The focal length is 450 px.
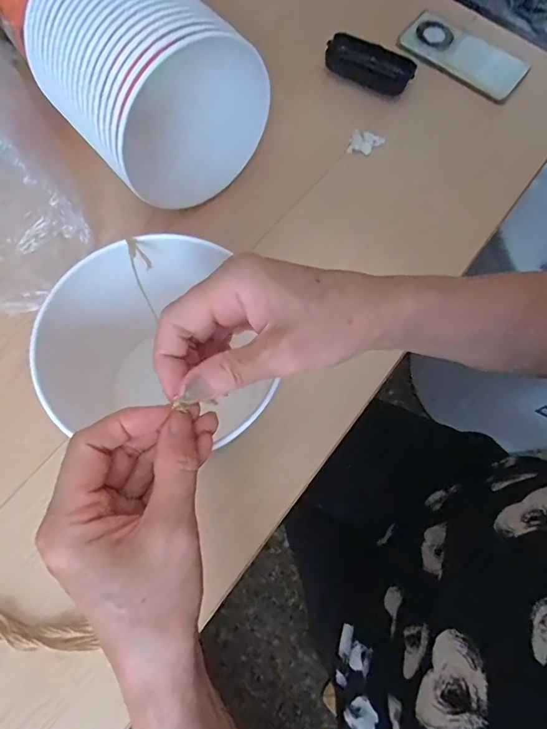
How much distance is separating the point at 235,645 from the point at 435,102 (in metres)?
1.095

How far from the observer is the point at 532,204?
659 mm

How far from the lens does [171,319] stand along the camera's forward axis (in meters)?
0.238

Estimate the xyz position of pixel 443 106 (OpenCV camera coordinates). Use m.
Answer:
(0.226, -0.342, 0.593)

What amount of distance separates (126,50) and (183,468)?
0.371 metres

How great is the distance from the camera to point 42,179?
1.408 ft

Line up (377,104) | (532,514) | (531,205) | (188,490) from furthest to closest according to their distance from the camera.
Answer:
(531,205), (377,104), (532,514), (188,490)

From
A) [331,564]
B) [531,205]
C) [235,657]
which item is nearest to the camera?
[331,564]

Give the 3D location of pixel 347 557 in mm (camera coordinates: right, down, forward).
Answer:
(86, 226, 520)

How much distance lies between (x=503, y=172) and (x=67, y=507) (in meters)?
0.726

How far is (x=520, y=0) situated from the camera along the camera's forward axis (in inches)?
39.88

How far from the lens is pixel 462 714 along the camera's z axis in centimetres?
23.6

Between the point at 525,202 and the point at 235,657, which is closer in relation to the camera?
the point at 525,202

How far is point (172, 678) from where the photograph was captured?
207 millimetres

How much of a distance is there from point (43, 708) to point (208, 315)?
1.138 feet

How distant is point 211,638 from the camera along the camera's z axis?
3.283ft

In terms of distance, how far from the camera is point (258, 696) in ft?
3.191

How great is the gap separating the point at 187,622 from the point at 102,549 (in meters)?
0.053

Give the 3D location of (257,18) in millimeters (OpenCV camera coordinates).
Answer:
(-28, -616, 795)

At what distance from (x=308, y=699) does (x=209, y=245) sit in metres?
1.028

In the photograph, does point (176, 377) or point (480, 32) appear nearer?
point (176, 377)

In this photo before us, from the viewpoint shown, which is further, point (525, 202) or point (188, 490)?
point (525, 202)

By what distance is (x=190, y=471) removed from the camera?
9.05 inches
